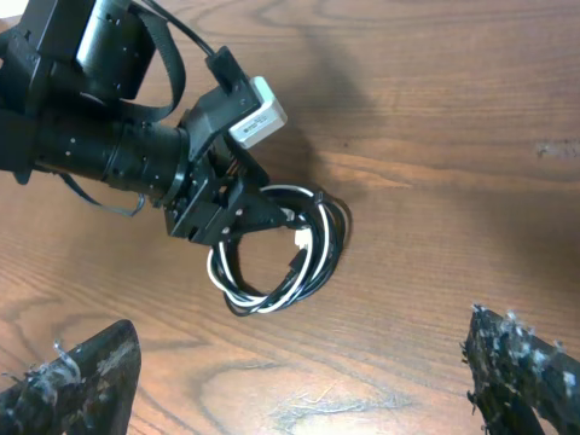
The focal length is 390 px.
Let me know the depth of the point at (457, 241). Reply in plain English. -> The camera sees the point at (457, 241) at a depth of 331 mm.
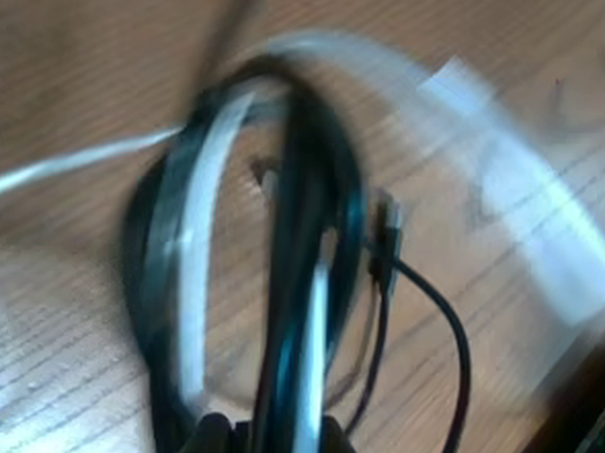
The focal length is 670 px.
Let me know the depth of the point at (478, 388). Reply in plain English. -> The camera sees the point at (478, 388) at a depth of 394 mm.
